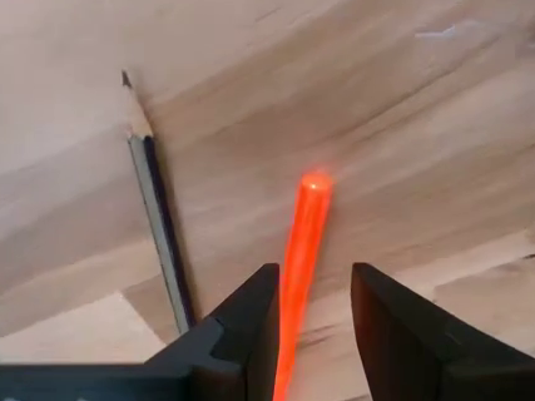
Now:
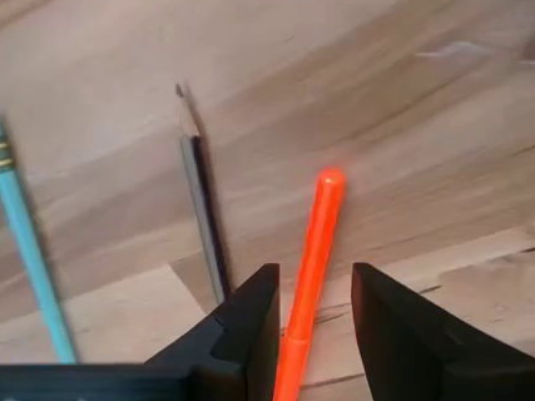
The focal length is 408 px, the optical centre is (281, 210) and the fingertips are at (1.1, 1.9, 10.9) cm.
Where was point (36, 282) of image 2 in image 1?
out of view
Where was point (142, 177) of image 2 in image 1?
[81, 189]
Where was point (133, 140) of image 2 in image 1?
[68, 145]
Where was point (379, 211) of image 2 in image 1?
[370, 219]
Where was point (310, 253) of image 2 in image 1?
[292, 269]
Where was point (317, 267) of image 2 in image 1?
[300, 284]
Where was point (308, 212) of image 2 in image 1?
[288, 224]
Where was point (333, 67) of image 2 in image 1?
[318, 50]
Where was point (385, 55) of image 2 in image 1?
[380, 36]
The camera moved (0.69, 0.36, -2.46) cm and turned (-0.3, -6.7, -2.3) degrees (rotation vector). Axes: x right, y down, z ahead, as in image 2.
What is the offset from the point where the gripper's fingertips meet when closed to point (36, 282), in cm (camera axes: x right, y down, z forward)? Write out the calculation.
Match in image 1: out of view, so can't triangulate
Estimated depth ≈ 18.7 cm
Right of the camera = (x - centre x) · depth / focal length = (36 - 281) · 18.7 / 408 = -11.2 cm
Down from the camera = (y - centre y) · depth / focal length = (282 - 210) · 18.7 / 408 = 3.3 cm
From the fingertips = (right, down, depth) - fingertips = (-11.2, 3.3, 18.7) - (1.1, 1.9, 10.9) = (-12.3, 1.4, 7.8) cm
Is that point where the fingertips would close? no
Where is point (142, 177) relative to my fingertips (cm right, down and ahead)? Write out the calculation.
Match in image 1: (81, 189)
Lens distortion: small
Corrected for the turn = (81, 189) rotated by (0.3, 6.7, 2.3) degrees = (138, 181)
Shift in x = 138 - 142 = -4 px, too small to triangulate
Estimated depth ≈ 15.9 cm
Right of the camera = (x - centre x) · depth / focal length = (142 - 281) · 15.9 / 408 = -5.4 cm
Down from the camera = (y - centre y) · depth / focal length = (177 - 210) · 15.9 / 408 = -1.3 cm
From the fingertips = (right, down, depth) - fingertips = (-5.4, -1.3, 15.9) - (1.1, 1.9, 10.9) = (-6.5, -3.2, 5.0) cm
Is that point where the fingertips would close? no
